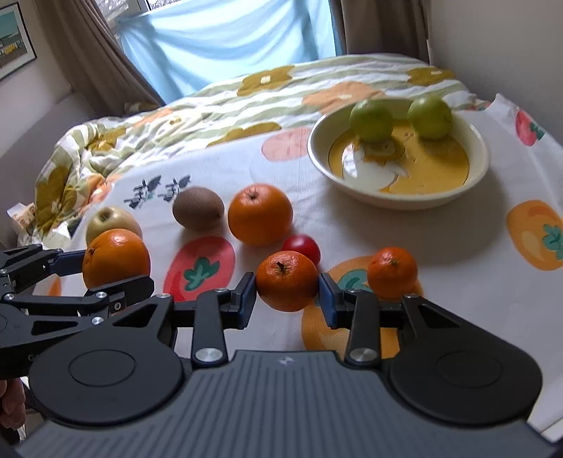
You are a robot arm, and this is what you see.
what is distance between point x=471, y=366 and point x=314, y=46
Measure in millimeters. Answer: My estimate is 1704 millimeters.
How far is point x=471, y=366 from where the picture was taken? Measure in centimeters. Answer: About 4.4 centimeters from the camera.
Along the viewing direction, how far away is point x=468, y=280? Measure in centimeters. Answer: It's roughly 16.6 centimeters from the lens.
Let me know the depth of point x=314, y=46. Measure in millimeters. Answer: Its depth is about 1354 millimeters.
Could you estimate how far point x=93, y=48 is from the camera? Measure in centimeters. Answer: Somewhere near 106.9 centimeters.
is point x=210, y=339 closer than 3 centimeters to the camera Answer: no
